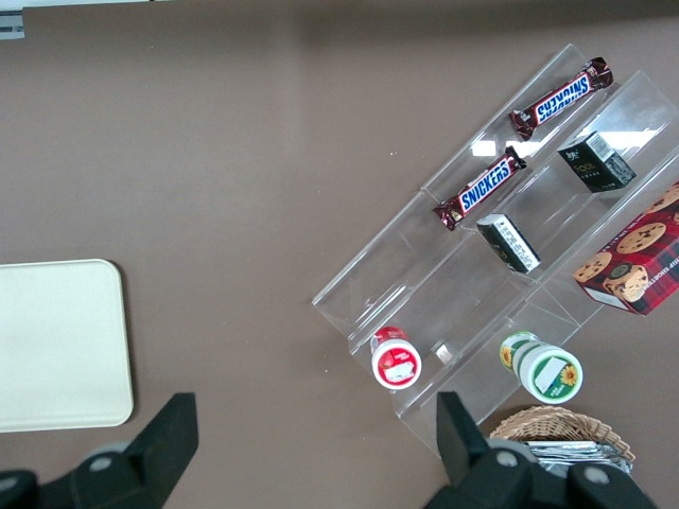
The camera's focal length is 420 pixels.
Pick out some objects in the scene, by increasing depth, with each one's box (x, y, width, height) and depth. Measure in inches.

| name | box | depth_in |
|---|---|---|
| white bottle green lid | [515, 345, 69, 59] | 15.0 |
| chocolate bar | [476, 214, 65, 60] | 17.8 |
| small black box | [558, 131, 78, 62] | 18.5 |
| chocolate bar | [433, 146, 93, 85] | 21.0 |
| clear acrylic tiered shelf | [313, 45, 366, 406] | 24.4 |

